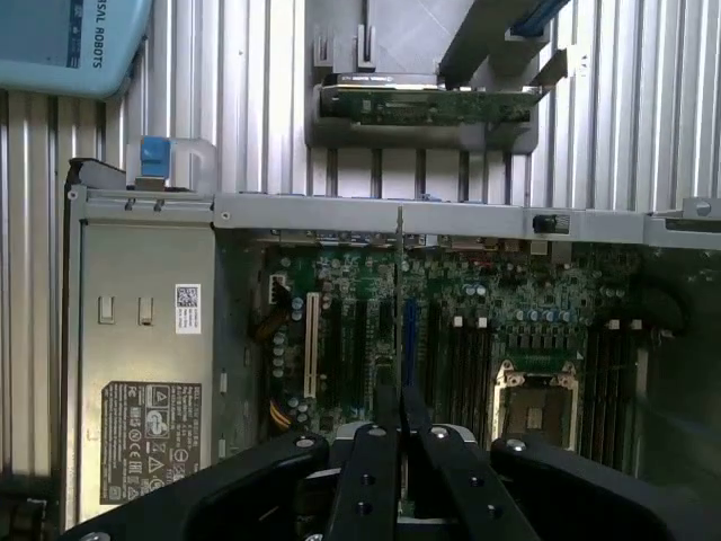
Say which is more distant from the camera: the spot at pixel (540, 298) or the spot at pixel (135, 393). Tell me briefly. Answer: Looks like the spot at pixel (540, 298).
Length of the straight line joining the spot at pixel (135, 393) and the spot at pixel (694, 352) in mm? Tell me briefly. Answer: 388 millimetres
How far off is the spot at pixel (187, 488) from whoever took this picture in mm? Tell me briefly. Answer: Depth: 84 millimetres.
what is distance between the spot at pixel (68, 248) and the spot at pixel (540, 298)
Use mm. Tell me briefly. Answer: Straight line: 347 millimetres.
